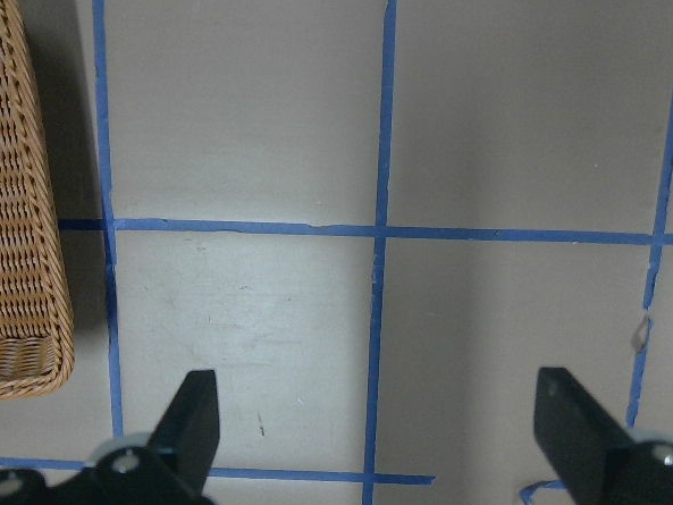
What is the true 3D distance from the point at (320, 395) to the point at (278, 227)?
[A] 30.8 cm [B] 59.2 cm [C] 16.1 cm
C

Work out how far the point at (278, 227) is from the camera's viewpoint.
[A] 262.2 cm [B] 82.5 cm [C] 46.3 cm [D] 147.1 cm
C

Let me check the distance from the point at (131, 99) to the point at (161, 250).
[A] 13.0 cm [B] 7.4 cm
A

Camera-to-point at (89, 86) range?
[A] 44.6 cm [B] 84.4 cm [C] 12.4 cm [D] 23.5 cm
A

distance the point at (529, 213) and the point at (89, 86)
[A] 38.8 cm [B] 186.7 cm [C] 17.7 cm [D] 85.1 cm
A

